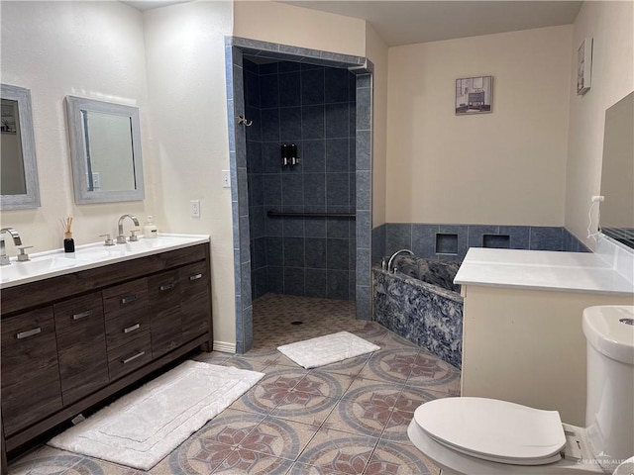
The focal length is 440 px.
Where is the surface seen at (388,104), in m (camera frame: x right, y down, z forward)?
(0.65, -1.20, 3.96)

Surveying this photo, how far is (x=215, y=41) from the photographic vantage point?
2824mm

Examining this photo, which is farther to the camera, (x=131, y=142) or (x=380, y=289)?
(x=380, y=289)

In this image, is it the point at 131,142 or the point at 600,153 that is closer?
the point at 600,153

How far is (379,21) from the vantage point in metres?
3.25

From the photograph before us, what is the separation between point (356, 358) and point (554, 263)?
1.38 m

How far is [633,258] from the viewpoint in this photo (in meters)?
1.76

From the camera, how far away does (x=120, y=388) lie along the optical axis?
2.41 meters

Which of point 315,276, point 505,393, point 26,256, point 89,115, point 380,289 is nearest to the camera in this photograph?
point 505,393

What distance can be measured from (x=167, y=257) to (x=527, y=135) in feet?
9.71

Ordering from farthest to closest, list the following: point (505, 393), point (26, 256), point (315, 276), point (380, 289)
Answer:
point (315, 276), point (380, 289), point (26, 256), point (505, 393)

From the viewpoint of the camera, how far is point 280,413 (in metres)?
2.30

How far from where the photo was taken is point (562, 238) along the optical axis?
3.60 m

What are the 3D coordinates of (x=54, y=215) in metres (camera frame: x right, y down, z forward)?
(-1.50, -0.13, 2.52)

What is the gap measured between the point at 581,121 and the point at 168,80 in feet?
9.24

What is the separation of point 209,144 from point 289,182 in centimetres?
159

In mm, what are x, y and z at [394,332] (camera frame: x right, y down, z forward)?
(604, 742, 3416)

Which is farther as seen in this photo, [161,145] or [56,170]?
[161,145]

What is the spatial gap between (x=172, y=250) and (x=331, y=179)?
6.55ft

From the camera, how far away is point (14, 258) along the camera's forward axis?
7.50 ft

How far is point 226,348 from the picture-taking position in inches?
122

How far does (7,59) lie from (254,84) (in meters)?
2.43

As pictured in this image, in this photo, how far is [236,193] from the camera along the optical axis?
291cm
